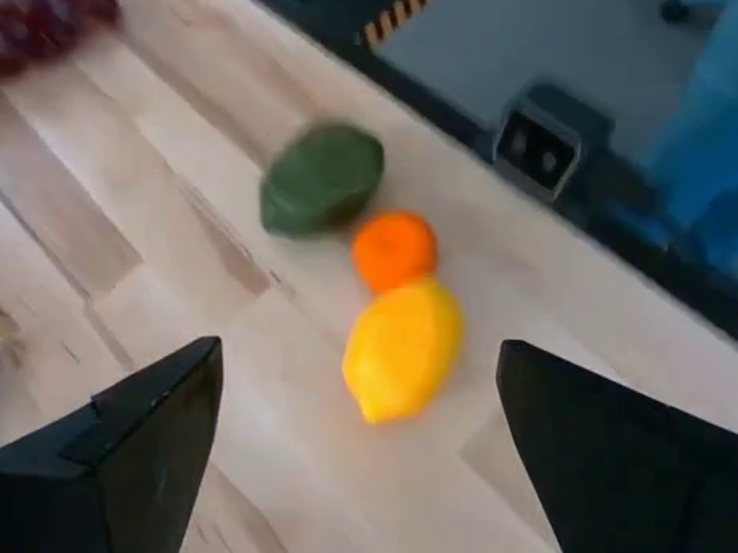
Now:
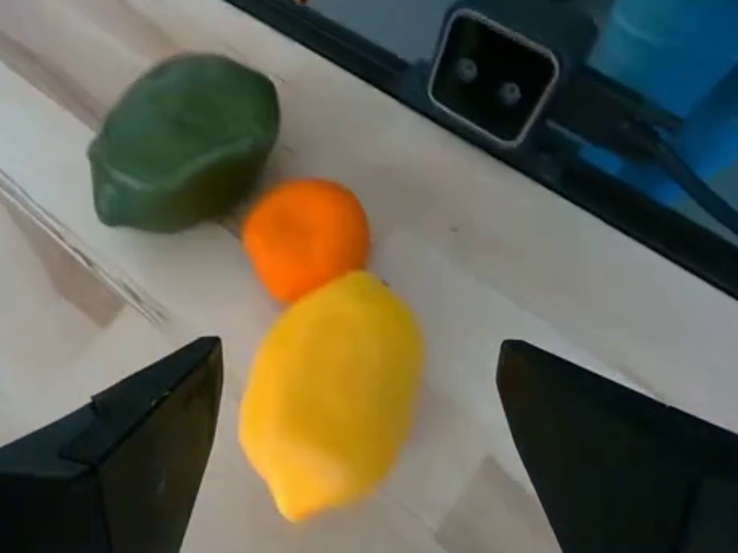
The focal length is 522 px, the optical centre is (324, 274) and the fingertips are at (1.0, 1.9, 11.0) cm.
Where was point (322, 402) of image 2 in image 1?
[394, 358]
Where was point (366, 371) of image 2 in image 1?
[424, 340]
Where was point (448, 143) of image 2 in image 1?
[505, 188]
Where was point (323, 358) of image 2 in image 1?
[399, 328]
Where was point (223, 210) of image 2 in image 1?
[339, 226]
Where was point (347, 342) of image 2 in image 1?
[414, 323]
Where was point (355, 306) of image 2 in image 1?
[422, 301]
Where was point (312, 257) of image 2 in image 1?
[398, 265]
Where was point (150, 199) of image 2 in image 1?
[297, 218]
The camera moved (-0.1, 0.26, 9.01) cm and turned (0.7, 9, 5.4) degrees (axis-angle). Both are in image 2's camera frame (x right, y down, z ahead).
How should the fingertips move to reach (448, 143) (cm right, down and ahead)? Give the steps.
In image 1: (505, 188)
Lens distortion: small
Corrected for the turn = (505, 188) rotated by (-0.7, -9, -5.4) degrees = (409, 186)
Shift in y = 186 - 143 = 43 px
Pixels from centre = 186 - 274 = -88 px
Depth = (focal length * move down - pixels from centre * move ahead) / shift = (522 * 0.26 - (-88) * 9.01) / 43 = (135.72 - (-792.88)) / 43 = 928.6 / 43 = 21.6 cm
Right of the camera = (x - centre x) * depth / focal length = (448 - 324) * 21.6 / 522 = 5.1 cm
Down from the camera = (y - centre y) * depth / focal length = (143 - 274) * 21.6 / 522 = -5.4 cm
Offset = (right, down, depth) - fingertips = (5.1, -5.4, 21.6) - (1.0, 1.9, 11.0) = (4.1, -7.3, 10.6) cm
Between the fingers? no
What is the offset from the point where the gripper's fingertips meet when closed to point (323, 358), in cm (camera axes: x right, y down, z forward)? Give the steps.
In image 1: (399, 328)
Lens distortion: small
Corrected for the turn = (399, 328) rotated by (-0.7, -9, -5.4) degrees = (322, 330)
Shift in y = 330 - 358 = -28 px
Pixels from centre = 330 - 274 = 56 px
Depth = (focal length * move down - pixels from centre * move ahead) / shift = (522 * 0.26 - 56 * 9.01) / (-28) = (135.72 - 504.56) / (-28) = -368.84 / (-28) = 13.2 cm
Right of the camera = (x - centre x) * depth / focal length = (323 - 324) * 13.2 / 522 = 0.0 cm
Down from the camera = (y - centre y) * depth / focal length = (358 - 274) * 13.2 / 522 = 2.1 cm
Offset = (right, down, depth) - fingertips = (0.0, 2.1, 13.2) - (1.0, 1.9, 11.0) = (-1.0, 0.2, 2.2) cm
Between the fingers? no
